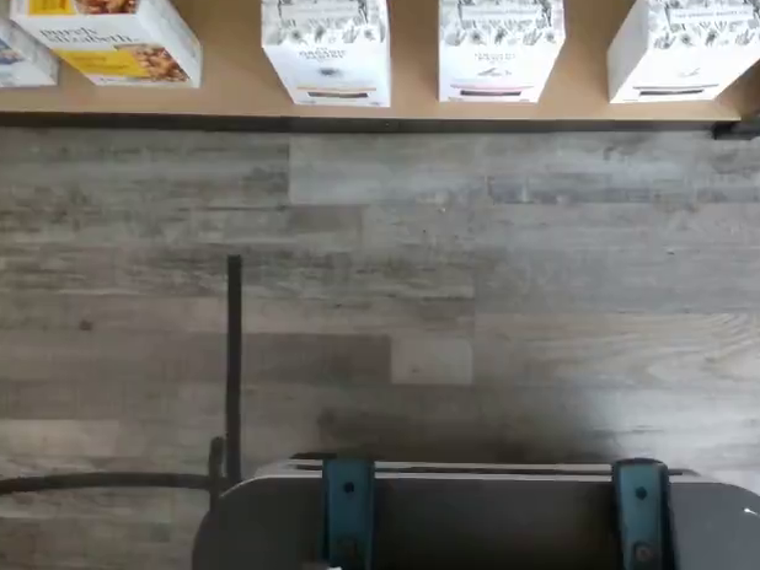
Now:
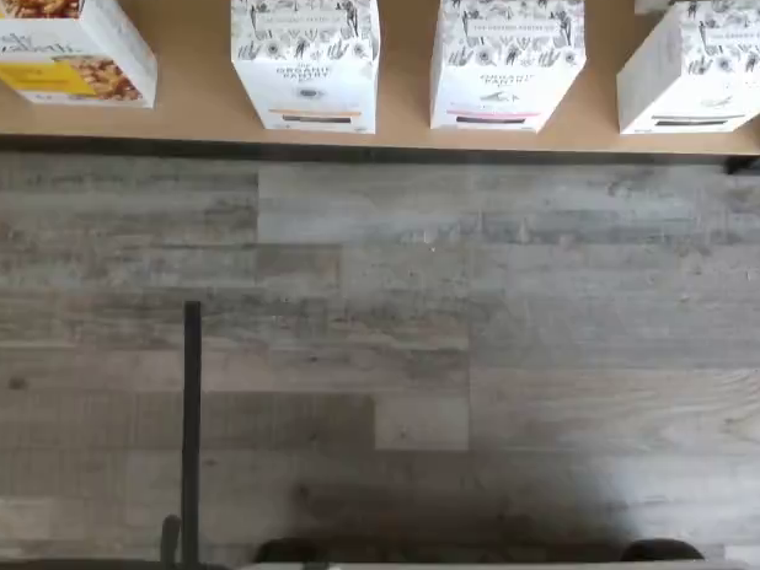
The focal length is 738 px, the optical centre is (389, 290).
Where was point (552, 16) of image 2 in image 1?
[535, 1]
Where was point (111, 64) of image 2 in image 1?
[162, 51]
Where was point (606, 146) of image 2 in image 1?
[596, 114]
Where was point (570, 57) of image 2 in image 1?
[550, 36]
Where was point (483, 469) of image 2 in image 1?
[486, 402]
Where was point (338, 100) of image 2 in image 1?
[355, 77]
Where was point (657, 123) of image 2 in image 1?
[640, 93]
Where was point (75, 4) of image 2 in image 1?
[132, 1]
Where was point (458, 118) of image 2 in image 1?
[461, 92]
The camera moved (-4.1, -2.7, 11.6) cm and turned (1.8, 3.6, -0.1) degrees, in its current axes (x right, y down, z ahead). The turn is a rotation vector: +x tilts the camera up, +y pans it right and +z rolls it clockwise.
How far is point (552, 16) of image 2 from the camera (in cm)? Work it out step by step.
Same point in image 1: (535, 1)
Lens distortion: small
Without the rotation = (535, 1) rotated by (-1.8, -3.6, 0.1) degrees = (486, 30)
Parallax in x = 486 - 552 = -66 px
Pixels from centre = 486 - 389 = 97 px
Depth = (focal length * move right - pixels from centre * move ahead) / parallax = (738 * (-4.1) - 97 * 11.6) / (-66) = (-3025.8 - 1125.2) / (-66) = -4151 / (-66) = 62.9 cm
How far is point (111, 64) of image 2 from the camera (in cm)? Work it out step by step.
Same point in image 1: (162, 51)
Lens distortion: small
Without the rotation = (162, 51) rotated by (-1.8, -3.6, 0.1) degrees = (113, 71)
Parallax in y = 71 - 64 = 7 px, too small to triangulate
Depth by eye: about 69.0 cm
